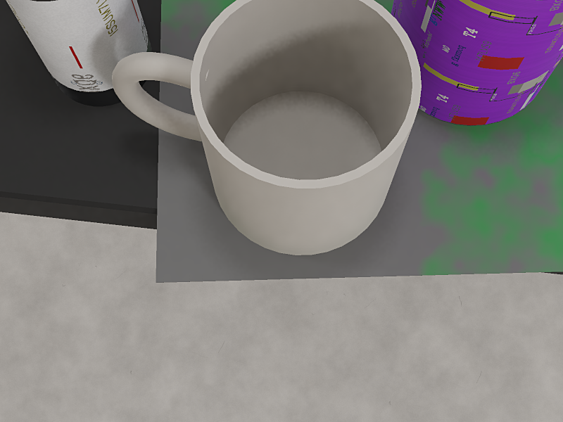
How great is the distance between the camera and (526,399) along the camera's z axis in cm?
113.4

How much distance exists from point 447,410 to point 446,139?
845 mm

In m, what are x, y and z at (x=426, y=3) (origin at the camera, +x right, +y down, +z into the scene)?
(0.052, -0.075, 0.294)

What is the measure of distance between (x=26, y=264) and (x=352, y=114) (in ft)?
3.078

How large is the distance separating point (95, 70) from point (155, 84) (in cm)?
4.0

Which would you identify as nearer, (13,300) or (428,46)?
(428,46)

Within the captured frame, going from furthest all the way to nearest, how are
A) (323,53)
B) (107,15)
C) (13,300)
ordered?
(13,300) → (323,53) → (107,15)

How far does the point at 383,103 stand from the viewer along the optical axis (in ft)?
1.069

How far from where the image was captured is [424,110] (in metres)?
0.357

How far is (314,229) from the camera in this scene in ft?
1.007

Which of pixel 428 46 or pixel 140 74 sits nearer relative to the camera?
pixel 140 74

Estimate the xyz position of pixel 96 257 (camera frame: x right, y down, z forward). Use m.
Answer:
(-0.274, 0.068, 1.198)

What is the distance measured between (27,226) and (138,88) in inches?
37.72

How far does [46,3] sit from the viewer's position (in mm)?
284

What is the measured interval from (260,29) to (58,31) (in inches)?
2.96

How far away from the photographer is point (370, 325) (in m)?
1.166

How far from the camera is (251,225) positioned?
1.055ft

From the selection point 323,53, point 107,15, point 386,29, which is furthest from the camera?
point 323,53

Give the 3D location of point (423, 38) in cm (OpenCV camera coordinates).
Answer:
(5.4, -6.6, 31.2)

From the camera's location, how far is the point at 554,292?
1179mm

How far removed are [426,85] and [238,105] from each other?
80 millimetres

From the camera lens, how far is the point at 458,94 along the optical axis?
33.1cm
